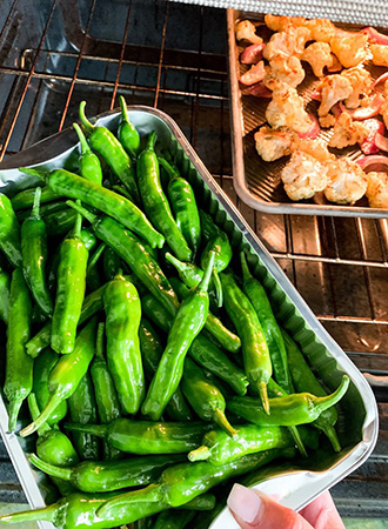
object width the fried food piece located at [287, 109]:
3.3 centimeters
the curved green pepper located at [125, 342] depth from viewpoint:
40.1 centimeters
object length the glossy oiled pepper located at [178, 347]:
9.8 centimeters
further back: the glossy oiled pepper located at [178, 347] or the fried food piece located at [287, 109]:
the fried food piece
